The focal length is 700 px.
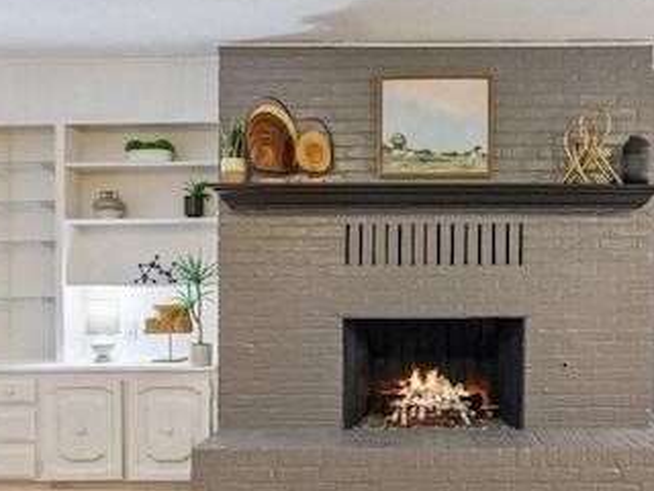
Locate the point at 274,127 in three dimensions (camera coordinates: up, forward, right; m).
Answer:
(0.62, 3.84, -0.26)

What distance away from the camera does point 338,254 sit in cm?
388

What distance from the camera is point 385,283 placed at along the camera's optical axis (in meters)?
3.83

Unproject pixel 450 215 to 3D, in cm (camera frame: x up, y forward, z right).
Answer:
(16, 378, 68)

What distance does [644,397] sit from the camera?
3.58 metres

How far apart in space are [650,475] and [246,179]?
8.54ft

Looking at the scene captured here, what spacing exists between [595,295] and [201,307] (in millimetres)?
2336

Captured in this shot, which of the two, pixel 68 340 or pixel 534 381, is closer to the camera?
pixel 534 381

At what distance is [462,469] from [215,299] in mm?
1850

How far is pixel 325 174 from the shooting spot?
391 cm

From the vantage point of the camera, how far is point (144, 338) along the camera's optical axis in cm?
457

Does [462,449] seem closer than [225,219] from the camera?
Yes

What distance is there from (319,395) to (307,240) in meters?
0.86

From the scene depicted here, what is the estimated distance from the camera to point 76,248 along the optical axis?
4.58 meters

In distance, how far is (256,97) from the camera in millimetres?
4013

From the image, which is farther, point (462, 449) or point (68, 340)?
point (68, 340)

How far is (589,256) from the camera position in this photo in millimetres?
3675

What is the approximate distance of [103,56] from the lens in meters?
4.42

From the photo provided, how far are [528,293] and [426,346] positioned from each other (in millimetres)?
730

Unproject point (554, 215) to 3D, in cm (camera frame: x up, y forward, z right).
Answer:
(16, 370, 125)

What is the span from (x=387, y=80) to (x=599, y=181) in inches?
50.6
